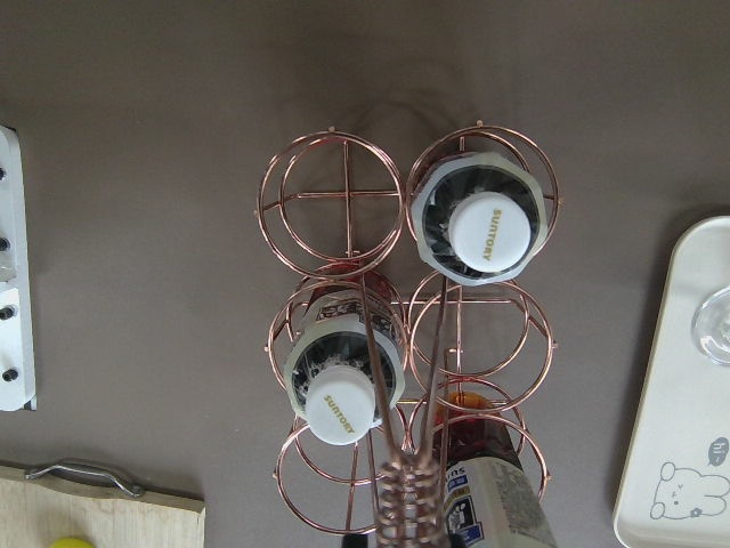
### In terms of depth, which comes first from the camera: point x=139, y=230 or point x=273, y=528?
point x=139, y=230

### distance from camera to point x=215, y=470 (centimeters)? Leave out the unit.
50.3

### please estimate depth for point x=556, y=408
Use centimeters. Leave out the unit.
45.6

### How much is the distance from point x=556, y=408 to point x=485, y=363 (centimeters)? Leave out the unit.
7.4

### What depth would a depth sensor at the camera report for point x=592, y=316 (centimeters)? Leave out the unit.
43.2

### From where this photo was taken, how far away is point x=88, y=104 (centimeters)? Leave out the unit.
41.8

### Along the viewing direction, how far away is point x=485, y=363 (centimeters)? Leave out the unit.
45.1

